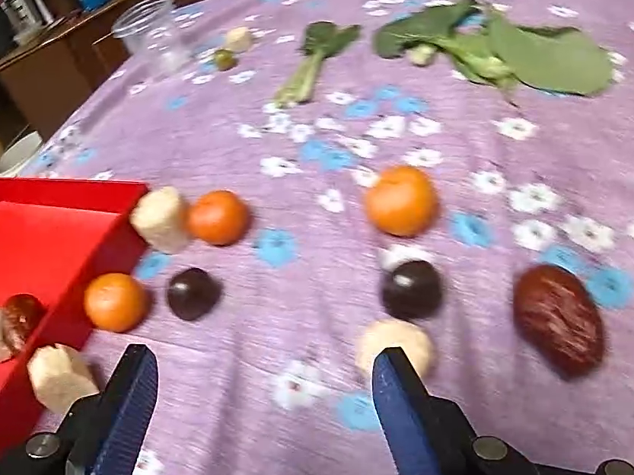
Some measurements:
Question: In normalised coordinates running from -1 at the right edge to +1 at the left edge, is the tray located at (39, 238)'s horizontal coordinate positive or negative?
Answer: positive

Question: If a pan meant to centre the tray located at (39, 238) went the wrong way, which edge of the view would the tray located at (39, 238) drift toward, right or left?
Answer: left

